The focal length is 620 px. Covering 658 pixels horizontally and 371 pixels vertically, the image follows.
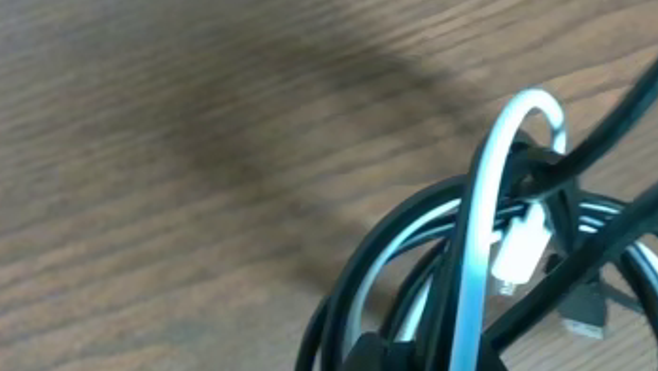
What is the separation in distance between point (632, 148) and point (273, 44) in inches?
7.41

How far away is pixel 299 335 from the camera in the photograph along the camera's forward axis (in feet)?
0.907

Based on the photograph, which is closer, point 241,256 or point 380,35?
point 241,256

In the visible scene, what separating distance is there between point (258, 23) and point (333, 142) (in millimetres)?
71

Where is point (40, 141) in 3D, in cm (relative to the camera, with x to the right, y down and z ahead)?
(-12.7, -2.0, 29.6)

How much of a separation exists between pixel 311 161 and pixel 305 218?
0.027m

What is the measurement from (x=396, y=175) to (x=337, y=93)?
0.161ft

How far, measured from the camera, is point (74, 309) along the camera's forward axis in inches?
11.03

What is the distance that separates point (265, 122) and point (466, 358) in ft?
0.754

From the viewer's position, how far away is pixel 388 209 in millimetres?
288

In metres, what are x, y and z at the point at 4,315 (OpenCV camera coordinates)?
(-0.132, 0.053, 0.280)

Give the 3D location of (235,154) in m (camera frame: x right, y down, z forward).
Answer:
(-0.042, -0.015, 0.294)

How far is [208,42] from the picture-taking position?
306 millimetres

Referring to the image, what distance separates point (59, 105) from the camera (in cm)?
29.9

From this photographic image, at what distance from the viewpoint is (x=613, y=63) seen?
0.303 metres

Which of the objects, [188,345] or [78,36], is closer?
[188,345]

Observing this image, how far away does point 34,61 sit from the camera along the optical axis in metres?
0.304

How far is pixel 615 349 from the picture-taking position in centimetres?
27.3

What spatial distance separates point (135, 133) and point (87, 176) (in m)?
0.027

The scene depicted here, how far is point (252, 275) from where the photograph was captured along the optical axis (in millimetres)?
282
